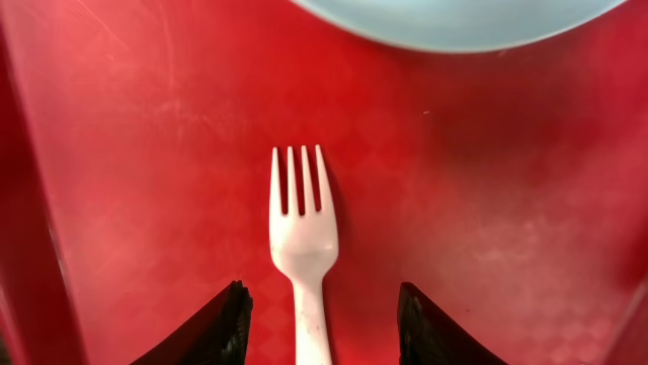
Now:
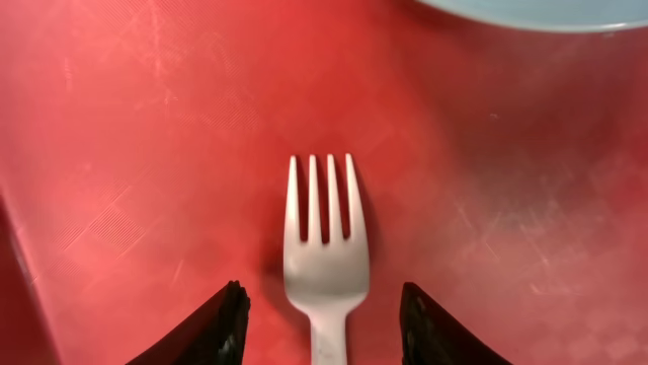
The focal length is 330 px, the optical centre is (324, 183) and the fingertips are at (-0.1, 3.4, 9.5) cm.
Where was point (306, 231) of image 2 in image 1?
[286, 206]
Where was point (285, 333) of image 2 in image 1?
[272, 299]
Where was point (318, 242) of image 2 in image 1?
[296, 215]
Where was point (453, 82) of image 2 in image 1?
[393, 90]
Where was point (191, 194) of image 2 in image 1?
[196, 181]
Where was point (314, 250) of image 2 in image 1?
[293, 221]
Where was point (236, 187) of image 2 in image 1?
[231, 173]
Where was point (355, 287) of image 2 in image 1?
[328, 252]
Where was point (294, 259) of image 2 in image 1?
[278, 229]
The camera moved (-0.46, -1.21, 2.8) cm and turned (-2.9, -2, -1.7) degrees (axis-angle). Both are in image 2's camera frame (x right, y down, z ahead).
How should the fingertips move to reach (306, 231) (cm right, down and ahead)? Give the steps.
Same point in image 1: (286, 206)
Lens distortion: small
With the camera's turn undone = (286, 206) rotated by (2.9, 2, 1.7) degrees = (297, 188)
Parallax in y = 188 - 231 = -43 px
Pixels from centre = 188 - 183 = 5 px
Depth = (focal length * move down - pixels from centre * move ahead) / parallax = (330 * (-1.21) - 5 * 2.8) / (-43) = (-399.3 - 14) / (-43) = -413.3 / (-43) = 9.6 cm
Right of the camera = (x - centre x) * depth / focal length = (306 - 324) * 9.6 / 330 = -0.5 cm
Down from the camera = (y - centre y) * depth / focal length = (231 - 183) * 9.6 / 330 = 1.4 cm
Offset = (right, down, depth) - fingertips = (-0.5, 1.4, 9.6) - (-0.1, 3.4, 9.5) = (-0.4, -2.0, 0.1) cm
Between the fingers? maybe
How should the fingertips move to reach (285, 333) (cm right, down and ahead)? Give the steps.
Same point in image 1: (272, 299)
Lens distortion: small
With the camera's turn undone = (272, 299) rotated by (2.9, 2, 1.7) degrees = (281, 279)
Parallax in y = 279 - 333 = -54 px
Pixels from centre = 279 - 183 = 96 px
Depth = (focal length * move down - pixels from centre * move ahead) / parallax = (330 * (-1.21) - 96 * 2.8) / (-54) = (-399.3 - 268.8) / (-54) = -668.1 / (-54) = 12.4 cm
Right of the camera = (x - centre x) * depth / focal length = (285 - 324) * 12.4 / 330 = -1.5 cm
Down from the camera = (y - centre y) * depth / focal length = (333 - 183) * 12.4 / 330 = 5.6 cm
Offset = (right, down, depth) - fingertips = (-1.5, 5.6, 12.4) - (-0.1, 3.4, 9.5) = (-1.4, 2.2, 2.9) cm
Between the fingers? no
